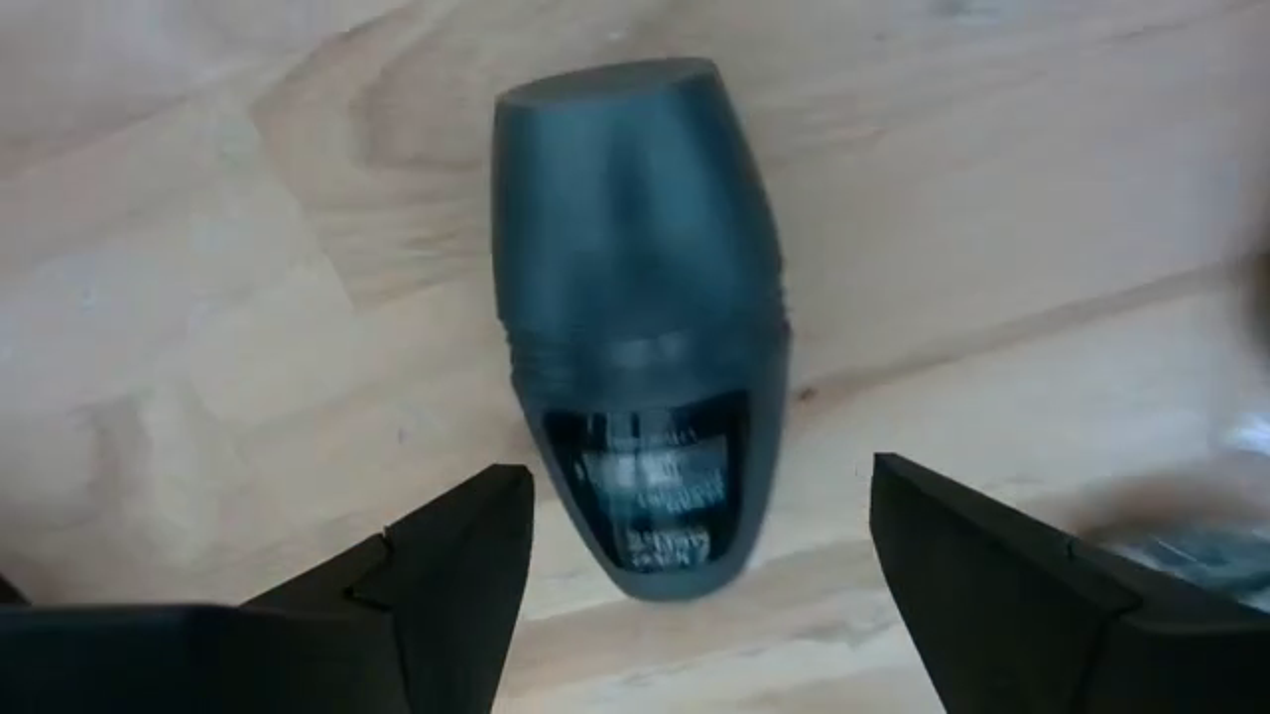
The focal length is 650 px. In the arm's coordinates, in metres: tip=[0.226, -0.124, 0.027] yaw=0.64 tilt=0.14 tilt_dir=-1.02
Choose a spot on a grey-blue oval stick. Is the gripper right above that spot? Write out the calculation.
Grey-blue oval stick: at (645, 316)
Where the gripper would land: (698, 458)
Error right in the image ~ -0.009 m
Error up in the image ~ 0.027 m
Image right, in the arm's axes = (cos(yaw), sin(yaw)) = (cos(0.64), sin(0.64)) = (0.802, 0.597)
Image up, in the arm's axes = (-sin(yaw), cos(yaw)) = (-0.597, 0.802)
Move = error right * image right + error up * image up = -0.009 * (0.802, 0.597) + 0.027 * (-0.597, 0.802) = (-0.023, 0.016) m
Target = tip + move = (0.226, -0.124) + (-0.023, 0.016) = (0.203, -0.108) m
Distance to move = sqrt((-0.023)**2 + 0.016**2) = 0.028 m
Lined up (within 0.02 m)? 0.028 >= 0.02, so no
